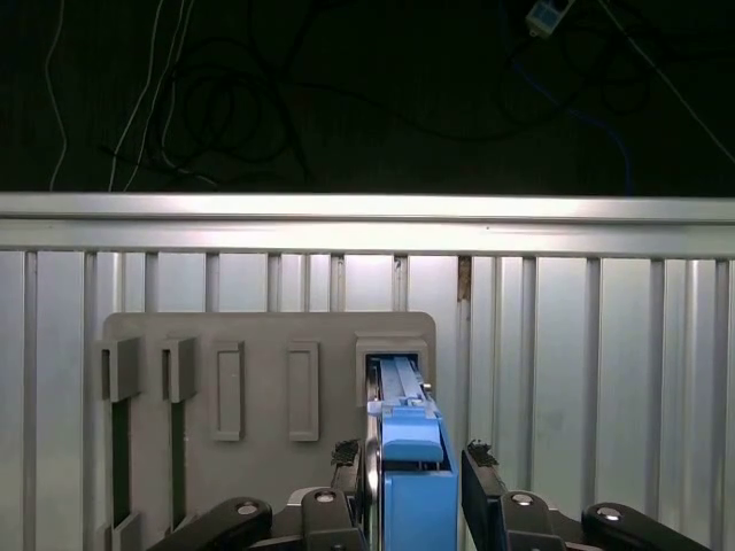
How much further from the camera does the spot at (517,22) appear to be than the disk at pixel (419,483) in mm?
970 mm

Please give distance of the grey holder at pixel (265,346) from the disk at pixel (419,483). I need it in mm.
174 mm

Which one is less deep in the scene, the grey holder at pixel (265,346) or the spot at (349,183)?
the grey holder at pixel (265,346)

Estimate how far the spot at (75,180) lies from the spot at (225,133) in the physical scene. I need it in mm.
410 mm

